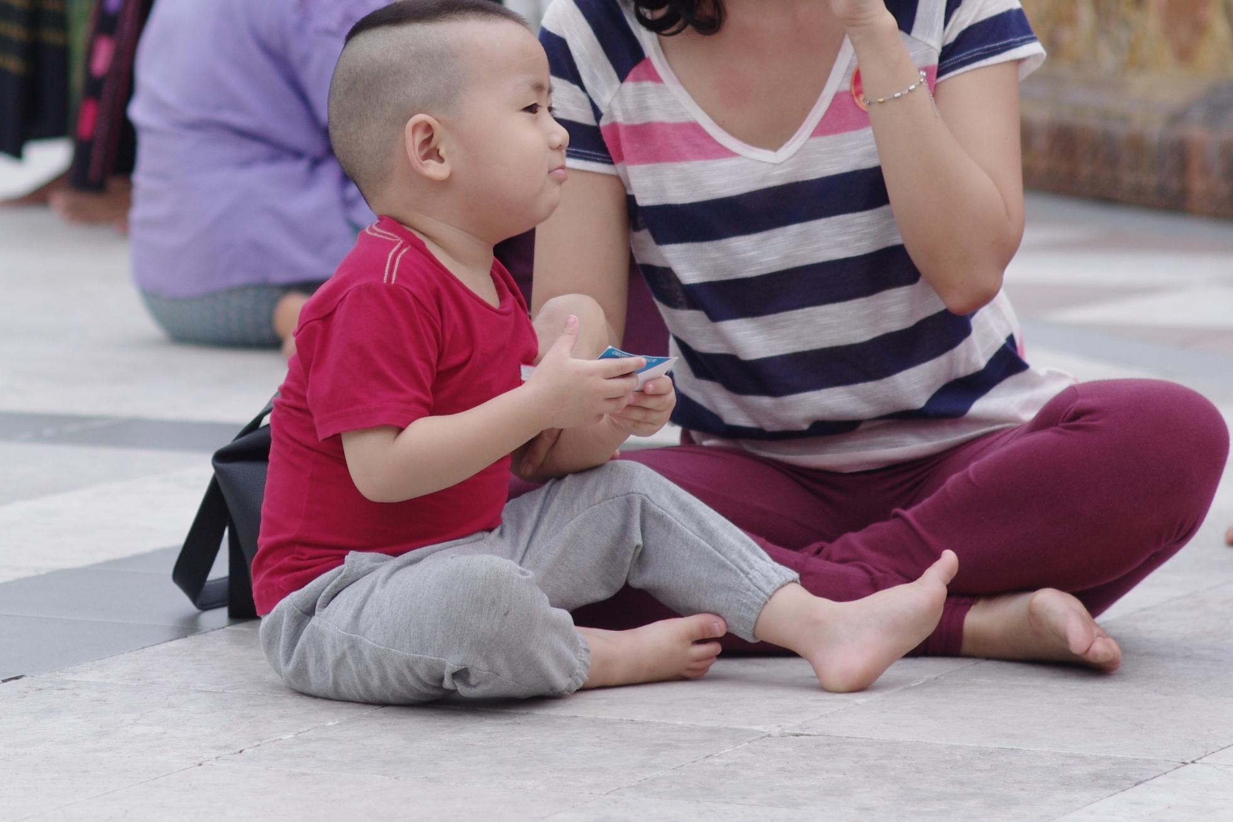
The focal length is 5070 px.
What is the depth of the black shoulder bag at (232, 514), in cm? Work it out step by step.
Opposite edges: (270, 401), (252, 618)
Real size ≈ 22.6 cm
Size in pixels = √((270 − 252)² + (618 − 401)²) = 218 px
Distance from the camera = focal length × real size ÷ size in pixels = 5070 × 22.6 ÷ 218 = 525.6 cm
